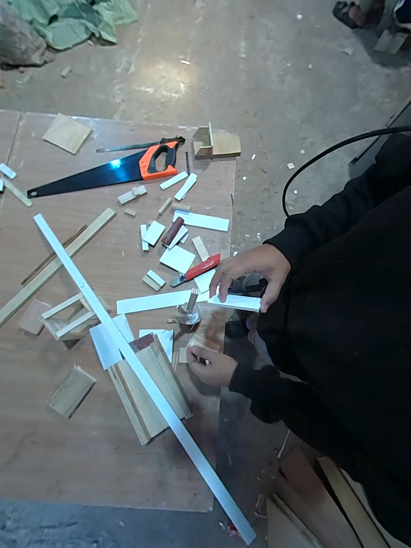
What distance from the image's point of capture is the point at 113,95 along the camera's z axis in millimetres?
1869

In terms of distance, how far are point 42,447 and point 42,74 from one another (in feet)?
8.80

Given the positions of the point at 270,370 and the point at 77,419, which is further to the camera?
the point at 77,419

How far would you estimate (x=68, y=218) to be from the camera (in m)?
0.76

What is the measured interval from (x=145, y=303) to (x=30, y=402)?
436 mm

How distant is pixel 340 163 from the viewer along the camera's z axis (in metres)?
1.59

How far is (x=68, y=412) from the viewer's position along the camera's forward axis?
1.948 ft

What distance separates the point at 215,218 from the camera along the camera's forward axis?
28.93 inches

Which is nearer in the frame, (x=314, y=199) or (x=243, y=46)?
(x=314, y=199)

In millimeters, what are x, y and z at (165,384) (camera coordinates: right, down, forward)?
(-97, 281, 528)

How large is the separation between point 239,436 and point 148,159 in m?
1.54

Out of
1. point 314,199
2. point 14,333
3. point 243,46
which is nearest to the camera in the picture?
point 14,333

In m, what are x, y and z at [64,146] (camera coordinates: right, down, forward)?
(-0.495, -0.448, 0.820)

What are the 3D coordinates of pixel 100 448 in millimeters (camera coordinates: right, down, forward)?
(-287, 489, 584)

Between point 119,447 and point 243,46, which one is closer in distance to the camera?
point 119,447

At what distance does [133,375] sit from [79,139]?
82.6cm

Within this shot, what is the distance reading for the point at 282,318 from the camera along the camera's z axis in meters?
0.40

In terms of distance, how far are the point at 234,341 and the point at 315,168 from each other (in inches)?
55.23

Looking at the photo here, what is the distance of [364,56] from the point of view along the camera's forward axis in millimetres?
1863

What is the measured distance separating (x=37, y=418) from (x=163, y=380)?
0.42 metres

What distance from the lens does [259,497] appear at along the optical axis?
1154mm

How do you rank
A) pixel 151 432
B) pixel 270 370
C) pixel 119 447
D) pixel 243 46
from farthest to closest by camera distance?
pixel 243 46
pixel 119 447
pixel 151 432
pixel 270 370

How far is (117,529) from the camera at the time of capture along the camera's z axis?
1.14 m
